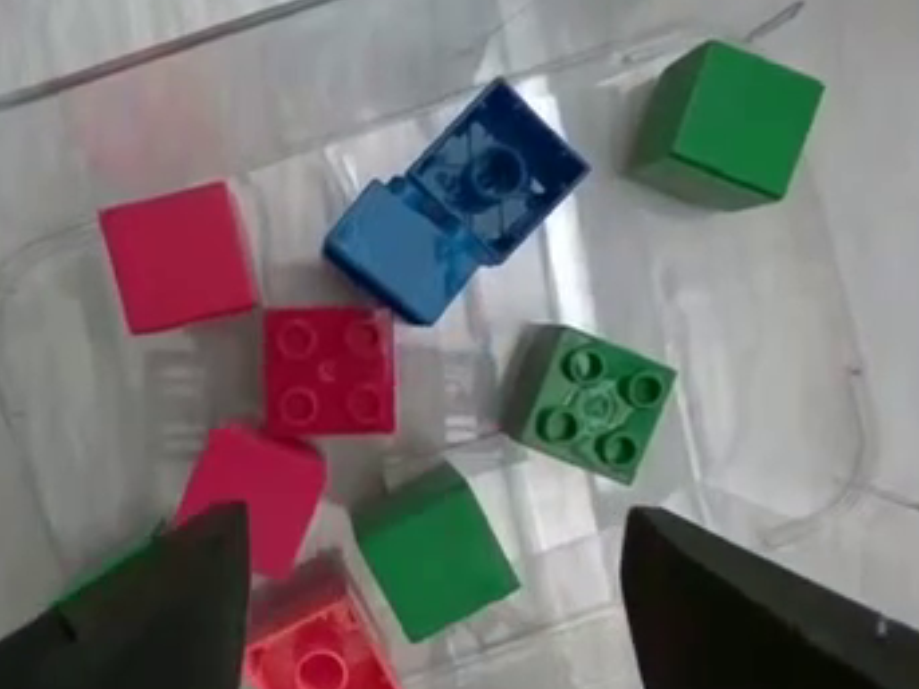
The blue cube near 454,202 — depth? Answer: About 20.7 cm
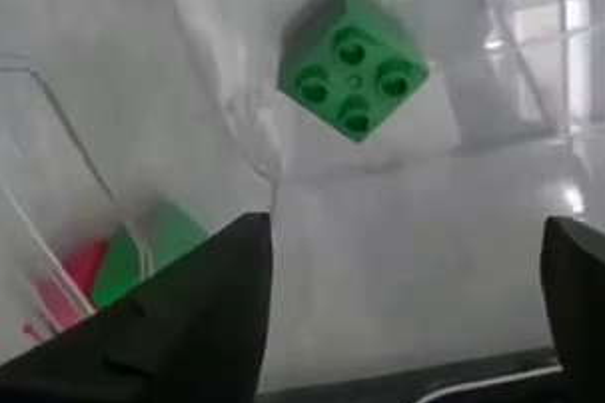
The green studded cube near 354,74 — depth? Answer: About 19.2 cm
